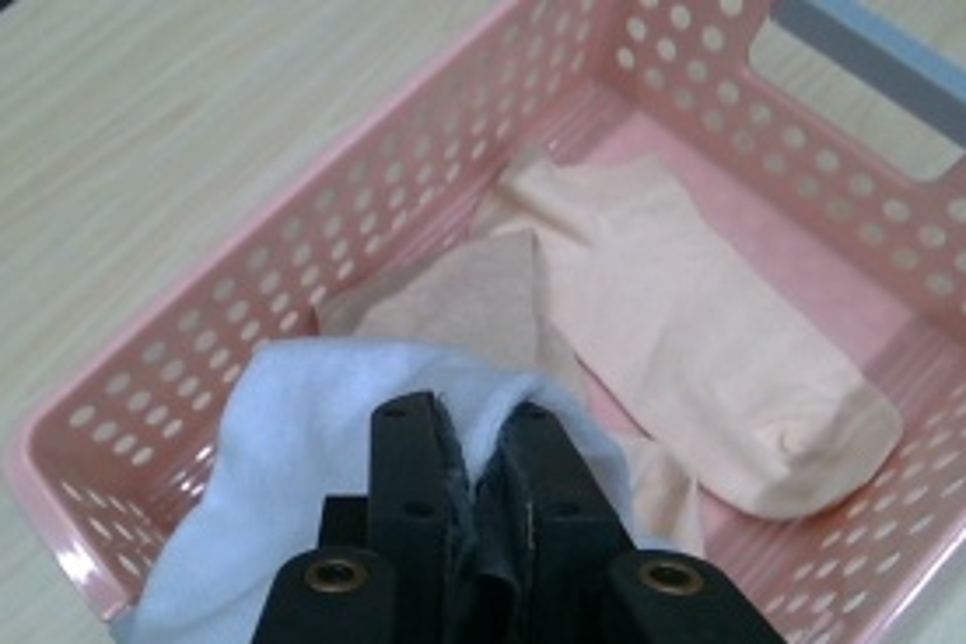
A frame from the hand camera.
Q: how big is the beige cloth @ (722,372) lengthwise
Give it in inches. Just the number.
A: 6.9
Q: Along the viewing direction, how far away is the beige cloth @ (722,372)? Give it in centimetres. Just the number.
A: 29.3
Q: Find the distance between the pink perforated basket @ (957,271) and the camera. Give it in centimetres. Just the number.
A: 27.2
